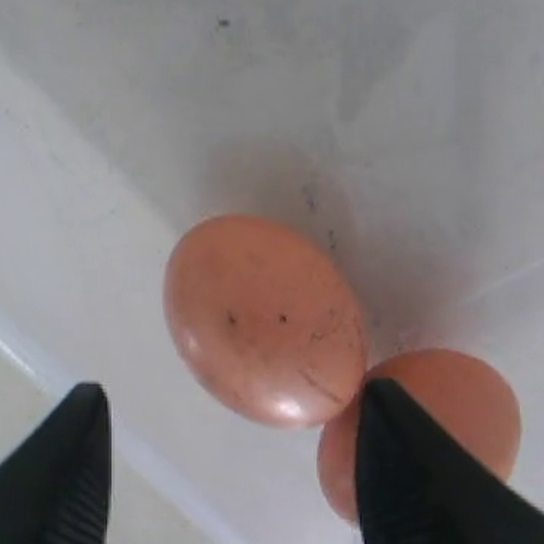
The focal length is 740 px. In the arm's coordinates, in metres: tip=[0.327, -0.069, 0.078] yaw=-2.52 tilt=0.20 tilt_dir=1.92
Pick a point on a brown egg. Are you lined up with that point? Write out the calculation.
Brown egg: pixel (264, 317)
Going straight down, the gripper lands at: (247, 286)
Gap right in the picture ~ 0.004 m
Gap up in the picture ~ -0.004 m
Picture right, in the arm's axes = (cos(yaw), sin(yaw)) = (cos(-2.52), sin(-2.52)) = (-0.813, -0.582)
Picture up, in the arm's axes = (-sin(yaw), cos(yaw)) = (0.582, -0.813)
Move = gap right * picture right + gap up * picture up = 0.004 * (-0.813, -0.582) + (-0.004) * (0.582, -0.813) = (-0.006, 0.001) m
New position = tip + move = (0.327, -0.069) + (-0.006, 0.001) = (0.321, -0.068) m
Length of the move = sqrt((-0.006)**2 + 0.001**2) = 0.006 m
Lined up (within 0.02 m)? 0.006 < 0.02, so yes
